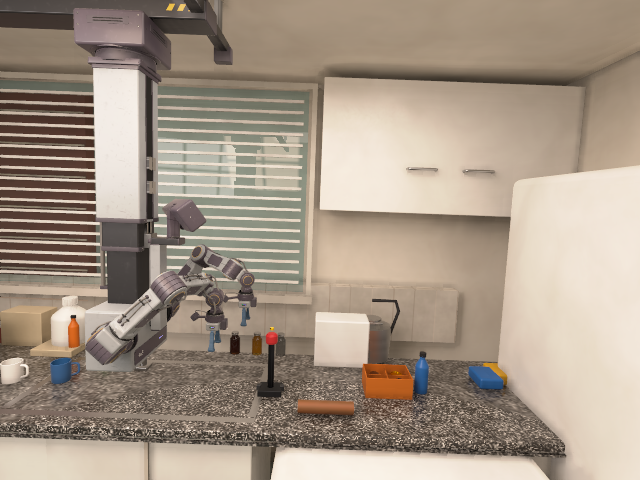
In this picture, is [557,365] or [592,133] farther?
[592,133]

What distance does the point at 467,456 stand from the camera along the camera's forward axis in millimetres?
1436

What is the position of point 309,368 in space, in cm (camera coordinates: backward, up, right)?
(-202.5, -70.4, -5.8)

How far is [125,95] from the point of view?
1217mm

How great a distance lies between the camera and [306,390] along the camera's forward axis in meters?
1.786

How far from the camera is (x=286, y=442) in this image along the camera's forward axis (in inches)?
58.50

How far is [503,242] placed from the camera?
2485 millimetres

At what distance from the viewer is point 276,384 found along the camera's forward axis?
1.773 m

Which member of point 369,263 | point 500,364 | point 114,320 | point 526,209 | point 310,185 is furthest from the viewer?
point 369,263

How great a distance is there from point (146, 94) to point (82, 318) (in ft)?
4.957

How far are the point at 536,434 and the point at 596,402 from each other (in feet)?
1.033

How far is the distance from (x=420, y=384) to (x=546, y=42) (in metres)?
1.684

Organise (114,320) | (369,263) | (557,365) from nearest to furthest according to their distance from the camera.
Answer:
(114,320)
(557,365)
(369,263)

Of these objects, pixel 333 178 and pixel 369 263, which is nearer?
pixel 333 178

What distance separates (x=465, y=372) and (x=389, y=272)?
0.766 m

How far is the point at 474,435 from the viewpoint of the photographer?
1.481 m

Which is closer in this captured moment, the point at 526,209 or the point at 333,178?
the point at 526,209

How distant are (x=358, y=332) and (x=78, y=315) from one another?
1609 mm

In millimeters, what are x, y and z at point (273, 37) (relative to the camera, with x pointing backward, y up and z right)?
(-1727, 946, -217)

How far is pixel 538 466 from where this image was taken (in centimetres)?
143.6

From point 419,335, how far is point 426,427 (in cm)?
96.1

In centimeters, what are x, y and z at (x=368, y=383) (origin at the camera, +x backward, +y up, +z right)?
(-172.9, -67.1, 22.7)

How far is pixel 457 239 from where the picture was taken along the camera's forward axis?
248.4 centimetres
